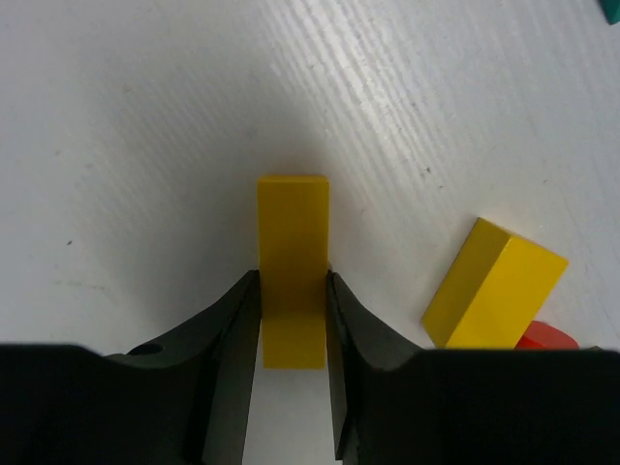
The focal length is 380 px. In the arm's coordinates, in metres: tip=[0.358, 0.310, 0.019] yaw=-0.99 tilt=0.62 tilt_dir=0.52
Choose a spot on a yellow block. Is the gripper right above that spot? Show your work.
Yellow block: at (500, 278)
Spot straight below the gripper: (294, 280)
Error right in the image ≈ 0.070 m
Error up in the image ≈ 0.009 m
Image right, in the arm's axes = (cos(yaw), sin(yaw)) = (cos(-0.99), sin(-0.99)) = (0.549, -0.836)
Image up, in the arm's axes = (-sin(yaw), cos(yaw)) = (0.836, 0.549)
Move = error right · image right + error up · image up = 0.070 · (0.549, -0.836) + 0.009 · (0.836, 0.549) = (0.046, -0.054) m
Goal = tip + move = (0.358, 0.310) + (0.046, -0.054) = (0.404, 0.256) m
Length of the move = √(0.046² + (-0.054)²) = 0.071 m
Lined up (within 0.02 m)? 0.071 ≥ 0.02, so no
